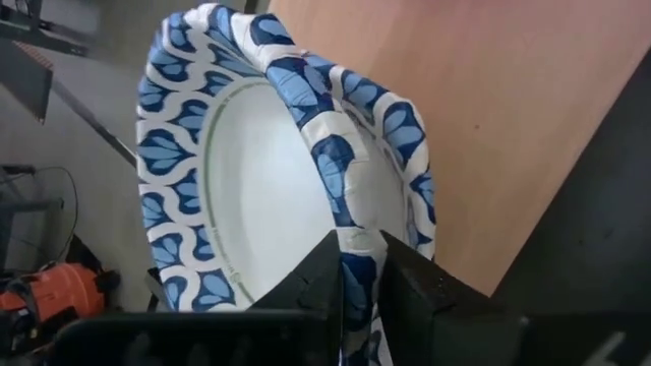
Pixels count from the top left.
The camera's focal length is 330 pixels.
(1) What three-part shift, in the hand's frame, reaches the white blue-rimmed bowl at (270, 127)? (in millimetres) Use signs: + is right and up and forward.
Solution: [-41, +26, +74]
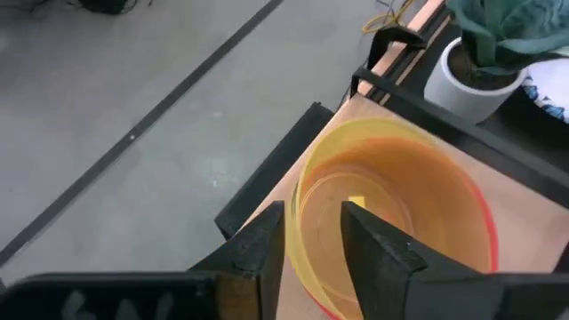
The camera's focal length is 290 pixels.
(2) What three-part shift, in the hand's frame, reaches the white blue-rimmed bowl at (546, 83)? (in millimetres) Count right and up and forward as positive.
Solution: [+334, +25, +298]
